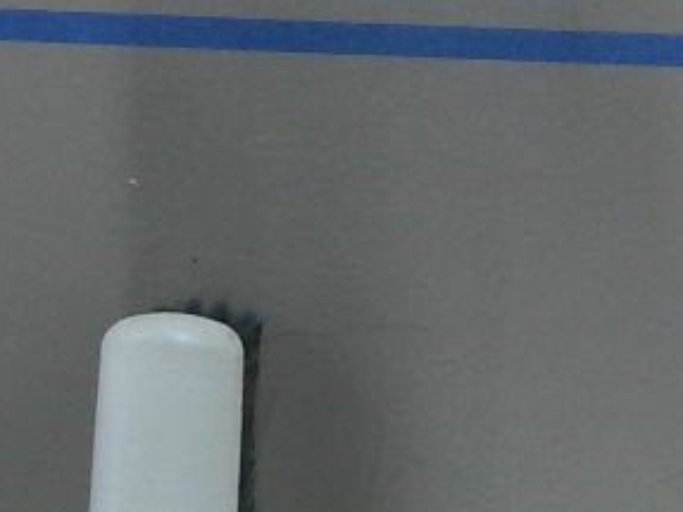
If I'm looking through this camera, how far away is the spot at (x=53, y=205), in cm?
35 cm
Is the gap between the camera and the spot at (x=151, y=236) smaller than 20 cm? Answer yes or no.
no
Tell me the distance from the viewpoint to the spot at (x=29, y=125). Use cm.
35 cm
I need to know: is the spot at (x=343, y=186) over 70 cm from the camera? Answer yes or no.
no
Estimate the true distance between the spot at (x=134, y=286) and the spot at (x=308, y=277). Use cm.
5 cm
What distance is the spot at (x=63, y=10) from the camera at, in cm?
35 cm
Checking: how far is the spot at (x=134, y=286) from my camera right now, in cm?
35 cm
